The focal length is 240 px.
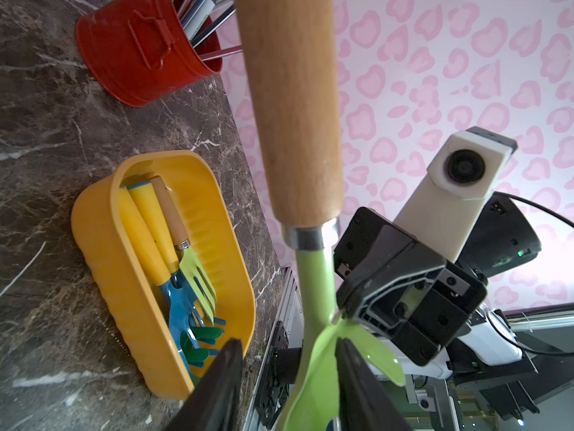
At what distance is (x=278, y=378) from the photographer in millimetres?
501

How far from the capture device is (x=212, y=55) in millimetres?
291

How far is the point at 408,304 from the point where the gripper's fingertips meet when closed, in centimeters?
10.9

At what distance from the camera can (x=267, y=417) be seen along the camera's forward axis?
43.5cm

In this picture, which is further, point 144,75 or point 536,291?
point 536,291

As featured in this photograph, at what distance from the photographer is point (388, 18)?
0.547 m

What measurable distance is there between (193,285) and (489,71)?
0.740 metres

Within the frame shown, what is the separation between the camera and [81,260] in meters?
0.212

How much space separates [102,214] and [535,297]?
3.409 ft

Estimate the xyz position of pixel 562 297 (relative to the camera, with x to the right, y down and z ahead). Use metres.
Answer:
(0.792, 0.220, 0.688)

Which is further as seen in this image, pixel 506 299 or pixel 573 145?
pixel 506 299

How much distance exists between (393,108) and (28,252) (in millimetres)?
686

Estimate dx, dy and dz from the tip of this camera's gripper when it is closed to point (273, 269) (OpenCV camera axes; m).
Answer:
(-0.038, 0.083, 0.549)

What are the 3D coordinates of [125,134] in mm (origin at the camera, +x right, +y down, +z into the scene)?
(-188, -88, 282)

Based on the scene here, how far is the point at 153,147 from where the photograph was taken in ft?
1.049

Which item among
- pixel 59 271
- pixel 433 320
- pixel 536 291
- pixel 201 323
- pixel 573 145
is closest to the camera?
pixel 433 320

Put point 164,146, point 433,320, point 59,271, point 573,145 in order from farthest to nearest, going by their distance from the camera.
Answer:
point 573,145 → point 164,146 → point 59,271 → point 433,320

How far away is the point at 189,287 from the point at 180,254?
0.041 meters

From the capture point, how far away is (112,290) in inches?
8.05

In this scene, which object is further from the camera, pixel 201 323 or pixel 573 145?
pixel 573 145

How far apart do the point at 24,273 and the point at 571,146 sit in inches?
38.08

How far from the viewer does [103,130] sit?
0.257 m

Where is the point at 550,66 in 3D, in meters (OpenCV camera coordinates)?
(0.579, -0.306, 0.526)

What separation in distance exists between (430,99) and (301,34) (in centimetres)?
67.6

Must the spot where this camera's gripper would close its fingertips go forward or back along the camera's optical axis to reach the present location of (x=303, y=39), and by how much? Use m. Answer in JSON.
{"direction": "back", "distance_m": 0.043}

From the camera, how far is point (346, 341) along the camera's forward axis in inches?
3.53

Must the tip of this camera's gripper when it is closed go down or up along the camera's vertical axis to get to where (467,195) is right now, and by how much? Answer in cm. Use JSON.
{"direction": "up", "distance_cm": 6.2}
